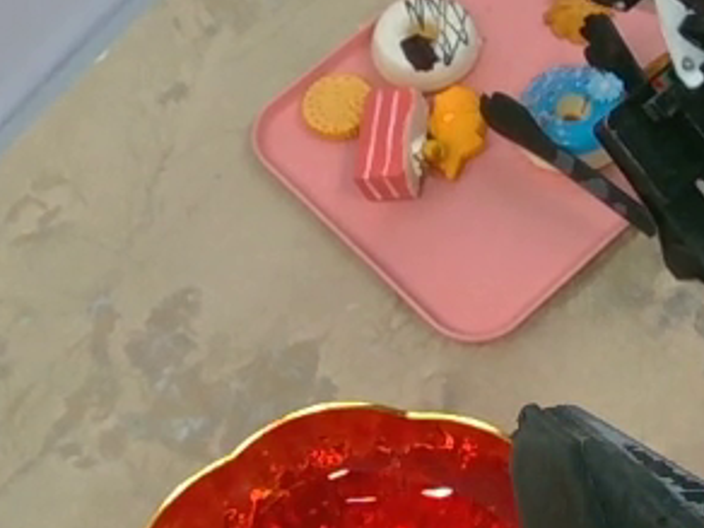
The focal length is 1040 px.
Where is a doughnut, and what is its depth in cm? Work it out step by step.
Pixel: (423, 39)
Opposite edges: (375, 29), (478, 55)
Size in the image = √((478 - 375)² + (55 - 29)²) = 106 px
Real size ≈ 6.7 cm
Distance from the camera = focal length × real size / size in the image = 1040 × 6.7 / 106 = 65.7 cm
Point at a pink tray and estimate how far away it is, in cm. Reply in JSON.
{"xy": [478, 247], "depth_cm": 61.3}
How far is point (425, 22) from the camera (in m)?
0.66
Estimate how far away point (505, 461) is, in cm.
31.5
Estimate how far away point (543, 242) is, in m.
0.61
